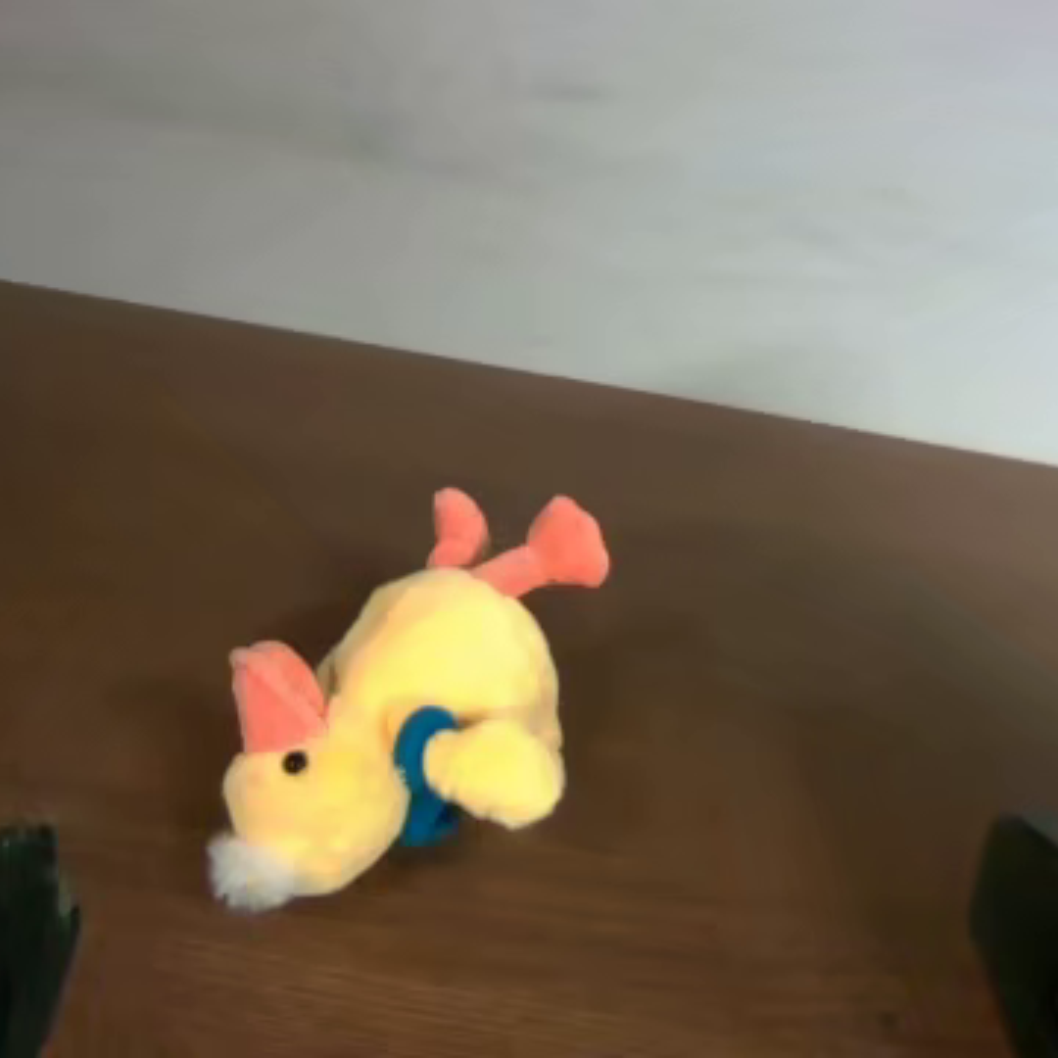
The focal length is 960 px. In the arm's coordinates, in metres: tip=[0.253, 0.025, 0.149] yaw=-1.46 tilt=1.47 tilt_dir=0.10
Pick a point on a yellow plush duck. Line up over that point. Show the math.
Yellow plush duck: at (395, 739)
Going straight down, the gripper lands: below the picture
Gap right in the picture ≈ -0.020 m
Gap up in the picture ≈ 0.135 m
Picture right, in the arm's axes = (cos(yaw), sin(yaw)) = (cos(-1.46), sin(-1.46)) = (0.111, -0.994)
Picture up, in the arm's axes = (-sin(yaw), cos(yaw)) = (0.994, 0.111)
Move = gap right * picture right + gap up * picture up = -0.020 * (0.111, -0.994) + 0.135 * (0.994, 0.111) = (0.132, 0.035) m
Goal = tip + move = (0.253, 0.025) + (0.132, 0.035) = (0.385, 0.060) m
Distance to move = sqrt(0.132^2 + 0.035^2) = 0.137 m
Lined up before moving (within 0.02 m)? 0.137 >= 0.02, so no
